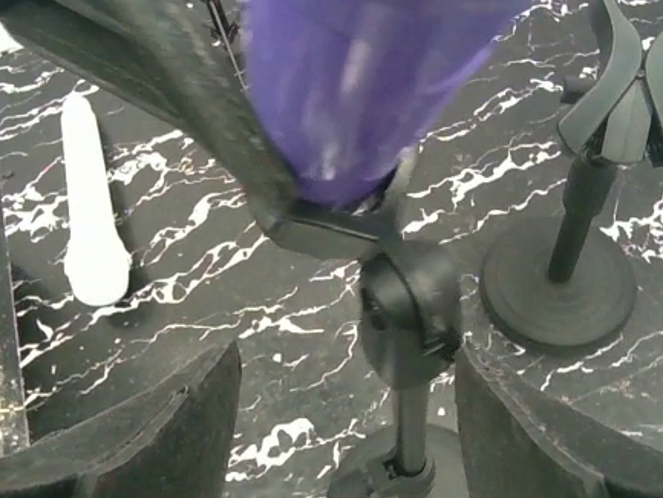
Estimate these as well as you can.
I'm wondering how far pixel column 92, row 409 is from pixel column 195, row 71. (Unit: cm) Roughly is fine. 42 cm
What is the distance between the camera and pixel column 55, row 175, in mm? 582 mm
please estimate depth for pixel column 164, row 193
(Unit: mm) 548 mm
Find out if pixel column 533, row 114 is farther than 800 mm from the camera No
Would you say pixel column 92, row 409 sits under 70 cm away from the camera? Yes
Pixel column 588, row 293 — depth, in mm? 415 mm
